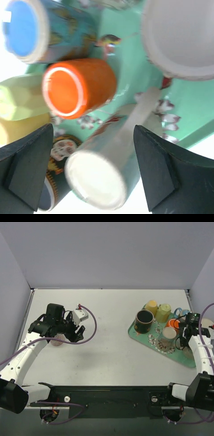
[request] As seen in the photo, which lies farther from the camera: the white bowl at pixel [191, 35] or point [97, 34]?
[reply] point [97, 34]
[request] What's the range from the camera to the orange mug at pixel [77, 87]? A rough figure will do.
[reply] 23 cm
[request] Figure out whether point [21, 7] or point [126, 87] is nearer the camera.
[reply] point [21, 7]
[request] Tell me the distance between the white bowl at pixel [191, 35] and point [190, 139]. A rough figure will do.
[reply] 19 cm
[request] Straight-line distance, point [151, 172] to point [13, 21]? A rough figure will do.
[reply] 22 cm
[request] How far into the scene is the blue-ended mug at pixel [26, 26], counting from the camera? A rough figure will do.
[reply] 20 cm
